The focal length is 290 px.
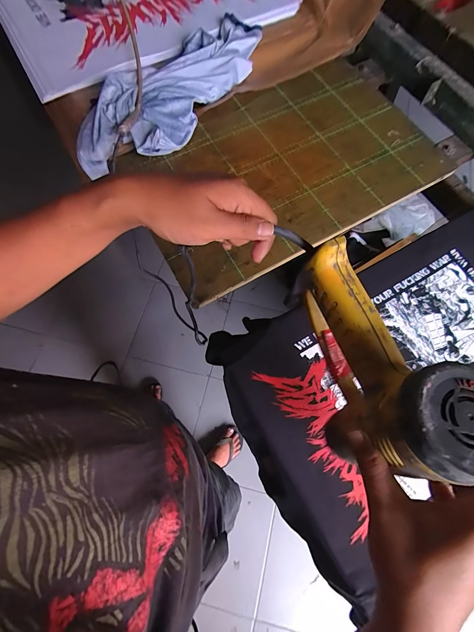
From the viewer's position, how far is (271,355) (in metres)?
0.447

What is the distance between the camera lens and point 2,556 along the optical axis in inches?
6.28

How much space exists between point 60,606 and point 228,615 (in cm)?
125.8

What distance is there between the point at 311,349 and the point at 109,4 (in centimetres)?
87.5

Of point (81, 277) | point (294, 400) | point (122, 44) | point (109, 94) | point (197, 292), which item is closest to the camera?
point (294, 400)

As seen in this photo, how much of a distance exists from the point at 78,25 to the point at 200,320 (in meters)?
1.039

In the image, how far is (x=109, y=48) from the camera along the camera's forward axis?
2.074 feet

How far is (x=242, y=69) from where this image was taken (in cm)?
59.9

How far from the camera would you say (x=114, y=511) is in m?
0.216

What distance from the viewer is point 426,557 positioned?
0.177 meters

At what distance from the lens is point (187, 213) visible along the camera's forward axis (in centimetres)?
21.7

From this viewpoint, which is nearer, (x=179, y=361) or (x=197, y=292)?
(x=197, y=292)

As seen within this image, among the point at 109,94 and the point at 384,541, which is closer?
the point at 384,541

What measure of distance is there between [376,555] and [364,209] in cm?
49.8

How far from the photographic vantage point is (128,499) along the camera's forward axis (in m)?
0.228

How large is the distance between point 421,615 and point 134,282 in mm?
1444

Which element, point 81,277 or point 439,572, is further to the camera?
point 81,277

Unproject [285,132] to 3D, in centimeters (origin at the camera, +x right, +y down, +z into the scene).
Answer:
(9.5, -35.9, 57.1)

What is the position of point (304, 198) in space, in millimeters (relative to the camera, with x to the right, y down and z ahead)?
(124, -216, 536)

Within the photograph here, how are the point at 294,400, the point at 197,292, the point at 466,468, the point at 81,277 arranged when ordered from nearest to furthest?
1. the point at 466,468
2. the point at 294,400
3. the point at 197,292
4. the point at 81,277

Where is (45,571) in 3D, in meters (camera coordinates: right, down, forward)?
(-0.113, 0.150, 0.171)

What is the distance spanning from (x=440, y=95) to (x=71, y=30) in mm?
909

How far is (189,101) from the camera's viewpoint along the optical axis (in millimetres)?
562
